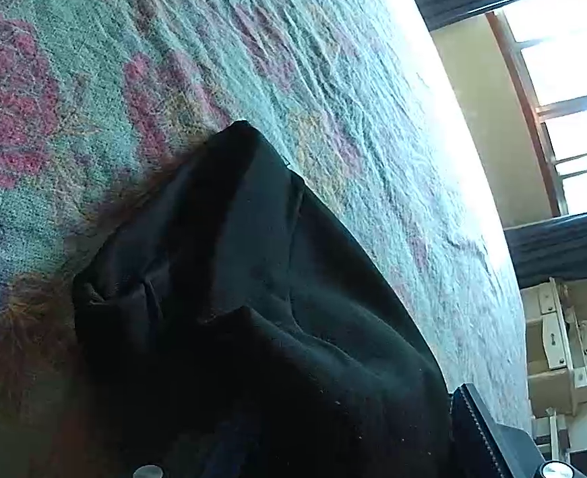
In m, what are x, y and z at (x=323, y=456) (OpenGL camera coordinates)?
(0.007, -0.058, -0.099)

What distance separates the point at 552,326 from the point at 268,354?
2993 mm

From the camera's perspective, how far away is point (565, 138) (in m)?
2.754

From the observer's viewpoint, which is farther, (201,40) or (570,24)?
(570,24)

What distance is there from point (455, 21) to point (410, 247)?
2.929m

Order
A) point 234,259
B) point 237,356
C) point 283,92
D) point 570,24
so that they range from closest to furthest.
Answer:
point 237,356 < point 234,259 < point 283,92 < point 570,24

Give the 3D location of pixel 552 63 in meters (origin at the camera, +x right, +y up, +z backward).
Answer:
(1.950, 1.461, -2.554)

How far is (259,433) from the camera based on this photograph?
0.102 m

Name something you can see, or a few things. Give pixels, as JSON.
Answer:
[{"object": "floral bedspread", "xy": [15, 40]}, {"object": "black pants", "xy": [284, 350]}]

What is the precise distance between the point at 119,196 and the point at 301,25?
21.5 cm

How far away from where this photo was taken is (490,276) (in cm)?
79.2

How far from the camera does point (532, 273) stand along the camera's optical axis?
2.954 meters

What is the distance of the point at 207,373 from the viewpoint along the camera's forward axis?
110 mm

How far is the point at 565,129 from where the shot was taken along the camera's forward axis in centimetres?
272.4

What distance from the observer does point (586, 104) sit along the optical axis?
2559 mm

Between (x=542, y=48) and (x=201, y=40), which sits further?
(x=542, y=48)

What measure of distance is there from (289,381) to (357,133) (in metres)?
0.239

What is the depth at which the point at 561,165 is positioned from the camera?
2839mm
